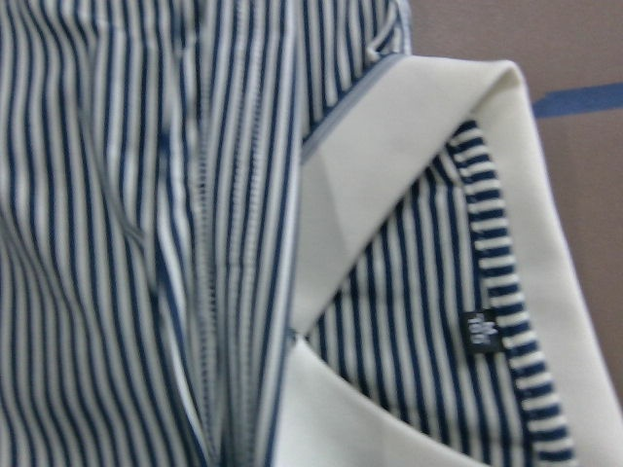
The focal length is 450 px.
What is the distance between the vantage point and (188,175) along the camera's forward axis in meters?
0.165

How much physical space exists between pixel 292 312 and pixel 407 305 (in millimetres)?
41

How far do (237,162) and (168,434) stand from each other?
0.321ft

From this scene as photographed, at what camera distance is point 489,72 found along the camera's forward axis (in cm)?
15.0

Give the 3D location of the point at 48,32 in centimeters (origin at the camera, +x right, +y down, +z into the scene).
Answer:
(-10.6, -8.0, 18.0)

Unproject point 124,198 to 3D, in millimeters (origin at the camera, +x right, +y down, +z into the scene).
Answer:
(-69, -12, 165)

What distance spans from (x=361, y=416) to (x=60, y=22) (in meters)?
0.188

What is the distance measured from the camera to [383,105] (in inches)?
6.29

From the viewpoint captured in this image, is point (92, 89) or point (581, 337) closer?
point (581, 337)

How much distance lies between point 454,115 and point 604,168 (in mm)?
62

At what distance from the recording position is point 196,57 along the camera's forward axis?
0.171 metres

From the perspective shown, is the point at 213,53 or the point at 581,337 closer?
the point at 581,337

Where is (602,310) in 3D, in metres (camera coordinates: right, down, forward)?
(0.102, 0.028, 0.158)

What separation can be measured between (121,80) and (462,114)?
0.127 meters

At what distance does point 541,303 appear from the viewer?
0.153m

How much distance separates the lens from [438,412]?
15.0cm

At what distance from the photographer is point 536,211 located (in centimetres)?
15.3

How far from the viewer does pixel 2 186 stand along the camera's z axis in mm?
171

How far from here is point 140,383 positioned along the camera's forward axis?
15.8 centimetres
